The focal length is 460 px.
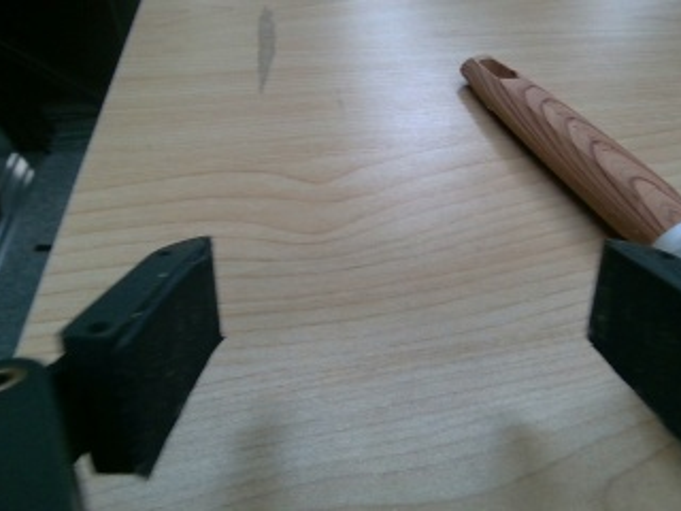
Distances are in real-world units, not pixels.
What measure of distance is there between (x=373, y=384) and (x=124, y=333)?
7.2cm

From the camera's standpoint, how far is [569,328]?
0.13m

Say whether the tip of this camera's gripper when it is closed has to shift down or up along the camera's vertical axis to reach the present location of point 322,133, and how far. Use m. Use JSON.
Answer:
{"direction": "up", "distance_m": 0.052}

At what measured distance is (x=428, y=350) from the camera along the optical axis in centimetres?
12.7

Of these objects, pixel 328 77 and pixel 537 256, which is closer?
pixel 537 256

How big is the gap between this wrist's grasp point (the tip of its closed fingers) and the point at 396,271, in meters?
0.03

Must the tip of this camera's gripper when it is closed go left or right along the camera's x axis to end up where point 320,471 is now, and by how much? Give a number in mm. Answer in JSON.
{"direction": "left", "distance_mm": 19}

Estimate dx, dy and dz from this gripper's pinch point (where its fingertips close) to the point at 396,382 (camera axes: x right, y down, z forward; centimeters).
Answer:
(0.1, 3.1, 1.0)

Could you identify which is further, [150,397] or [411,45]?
[411,45]

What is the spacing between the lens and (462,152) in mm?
179

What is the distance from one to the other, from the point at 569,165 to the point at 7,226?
1.32 m

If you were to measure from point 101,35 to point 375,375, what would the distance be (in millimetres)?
1320

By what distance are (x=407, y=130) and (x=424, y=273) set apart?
73 mm

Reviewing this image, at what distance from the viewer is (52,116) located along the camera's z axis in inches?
50.69

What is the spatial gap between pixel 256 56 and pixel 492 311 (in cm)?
17.6

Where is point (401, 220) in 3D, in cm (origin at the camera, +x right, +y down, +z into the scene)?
(2.1, -1.2, 15.7)

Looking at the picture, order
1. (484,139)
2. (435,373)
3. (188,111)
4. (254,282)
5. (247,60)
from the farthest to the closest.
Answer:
(247,60) > (188,111) > (484,139) > (254,282) > (435,373)

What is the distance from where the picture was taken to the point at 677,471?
0.10 m

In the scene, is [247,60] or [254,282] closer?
[254,282]

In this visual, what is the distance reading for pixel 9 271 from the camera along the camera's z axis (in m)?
1.05

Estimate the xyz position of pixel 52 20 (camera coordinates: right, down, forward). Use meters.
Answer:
(-0.674, -0.551, 1.099)

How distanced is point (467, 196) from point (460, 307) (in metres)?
0.05

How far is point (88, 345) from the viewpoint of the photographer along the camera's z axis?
6.3cm

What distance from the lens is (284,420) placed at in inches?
4.60

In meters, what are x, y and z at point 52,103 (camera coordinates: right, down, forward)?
(-0.772, -0.408, 1.258)

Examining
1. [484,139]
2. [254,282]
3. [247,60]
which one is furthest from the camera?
[247,60]

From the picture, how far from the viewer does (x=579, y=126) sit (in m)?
0.16
